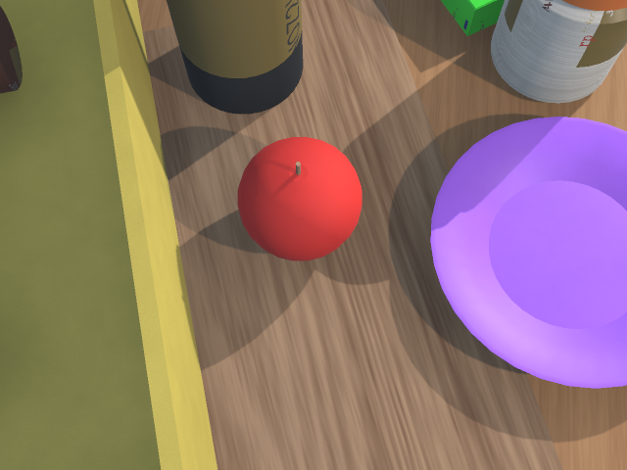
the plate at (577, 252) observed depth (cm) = 43.8
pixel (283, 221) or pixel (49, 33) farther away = pixel (49, 33)
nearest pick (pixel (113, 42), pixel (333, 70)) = pixel (113, 42)
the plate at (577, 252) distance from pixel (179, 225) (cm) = 23.4
